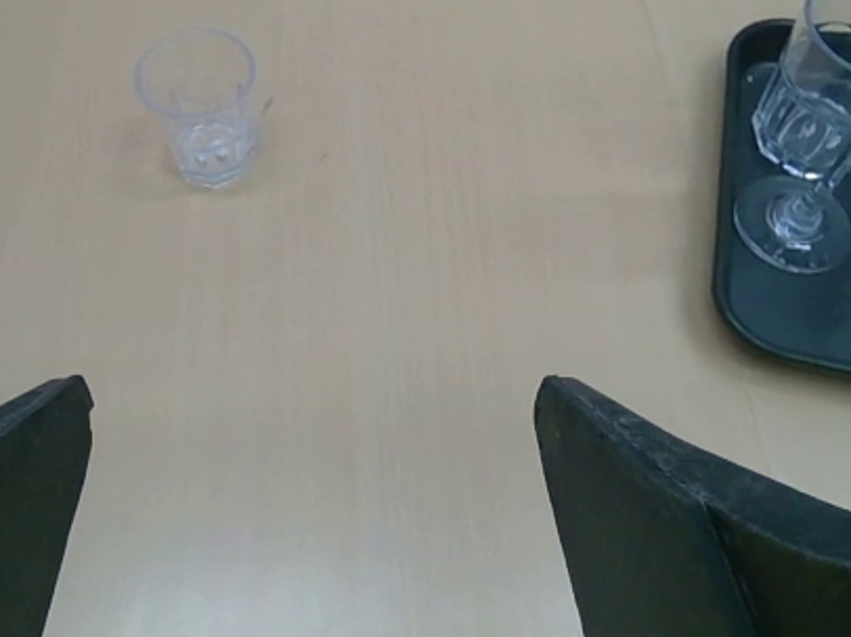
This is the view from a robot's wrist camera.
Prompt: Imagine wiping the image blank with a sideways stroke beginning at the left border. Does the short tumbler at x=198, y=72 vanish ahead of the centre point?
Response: yes

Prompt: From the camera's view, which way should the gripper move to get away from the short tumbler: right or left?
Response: right

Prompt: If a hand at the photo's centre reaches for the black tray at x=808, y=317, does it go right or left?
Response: right

